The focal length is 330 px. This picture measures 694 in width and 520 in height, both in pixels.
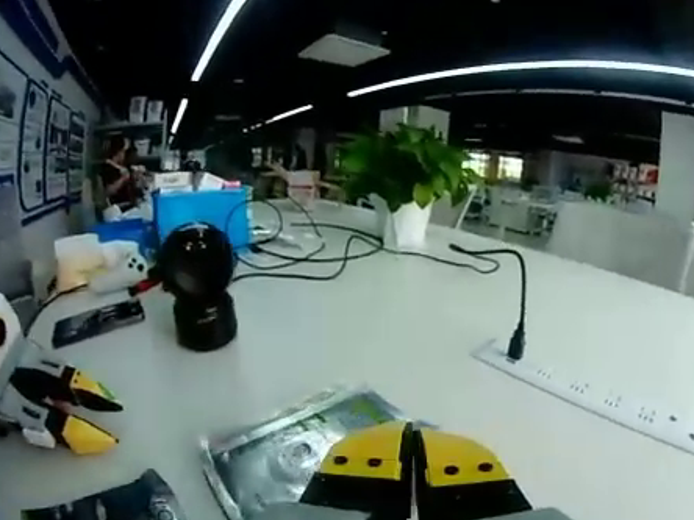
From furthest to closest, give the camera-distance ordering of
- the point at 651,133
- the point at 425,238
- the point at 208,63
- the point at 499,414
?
the point at 208,63
the point at 651,133
the point at 425,238
the point at 499,414

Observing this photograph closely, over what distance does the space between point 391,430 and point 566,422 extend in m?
0.231

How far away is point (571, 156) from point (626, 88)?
147.2 centimetres

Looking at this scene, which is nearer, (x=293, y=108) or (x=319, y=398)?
(x=319, y=398)

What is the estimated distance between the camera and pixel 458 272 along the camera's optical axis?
0.630 metres

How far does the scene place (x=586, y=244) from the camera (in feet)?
2.473

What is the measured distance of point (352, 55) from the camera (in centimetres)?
373.2

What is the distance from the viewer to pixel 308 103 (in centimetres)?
534.9

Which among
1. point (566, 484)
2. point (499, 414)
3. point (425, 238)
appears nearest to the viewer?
point (566, 484)

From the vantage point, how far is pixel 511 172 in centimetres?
462.8

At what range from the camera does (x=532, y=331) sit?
387 millimetres

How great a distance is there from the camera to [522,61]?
3.043 meters

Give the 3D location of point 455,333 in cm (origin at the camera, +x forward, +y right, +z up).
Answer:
(39.6, 13.5, -9.4)

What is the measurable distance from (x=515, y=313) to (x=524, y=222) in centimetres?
379.2

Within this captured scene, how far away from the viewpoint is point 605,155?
11.970 feet

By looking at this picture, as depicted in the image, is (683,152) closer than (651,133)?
Yes

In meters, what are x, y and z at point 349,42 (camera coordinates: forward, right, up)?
(3.330, -0.123, 2.553)

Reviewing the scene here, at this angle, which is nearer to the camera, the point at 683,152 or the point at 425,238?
the point at 425,238

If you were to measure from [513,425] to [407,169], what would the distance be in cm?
61.7

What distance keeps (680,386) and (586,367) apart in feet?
0.433

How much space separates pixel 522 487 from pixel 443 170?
67.7 centimetres

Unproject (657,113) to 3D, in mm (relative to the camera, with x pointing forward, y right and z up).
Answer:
(2885, 4361, 2304)

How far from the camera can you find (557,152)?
4.137m
